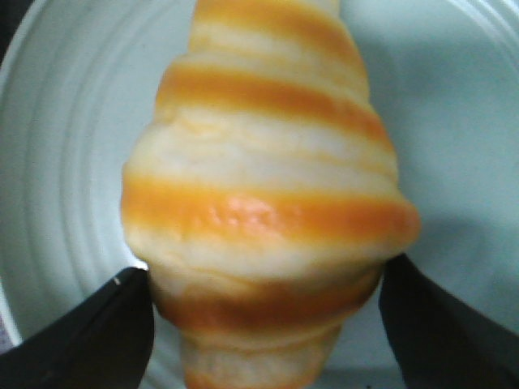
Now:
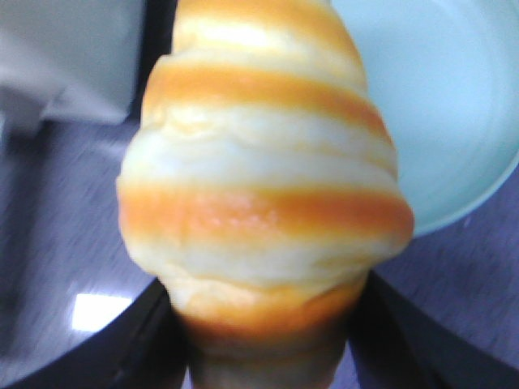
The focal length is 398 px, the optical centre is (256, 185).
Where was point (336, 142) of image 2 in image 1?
moved
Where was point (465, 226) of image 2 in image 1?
out of view
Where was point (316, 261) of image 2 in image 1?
moved
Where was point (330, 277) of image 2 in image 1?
moved
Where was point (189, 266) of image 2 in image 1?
moved
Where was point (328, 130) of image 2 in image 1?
moved
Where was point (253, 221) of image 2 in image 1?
moved
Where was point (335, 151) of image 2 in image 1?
moved
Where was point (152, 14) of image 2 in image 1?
out of view
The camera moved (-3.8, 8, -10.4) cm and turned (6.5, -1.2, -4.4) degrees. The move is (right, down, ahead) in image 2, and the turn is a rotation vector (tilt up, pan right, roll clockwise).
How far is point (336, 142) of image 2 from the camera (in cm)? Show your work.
Same point in image 1: it moved, so can't triangulate
Depth by eye ≈ 7.5 cm
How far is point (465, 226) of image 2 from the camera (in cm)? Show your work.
Same point in image 1: out of view, so can't triangulate
Depth by eye ≈ 22.9 cm
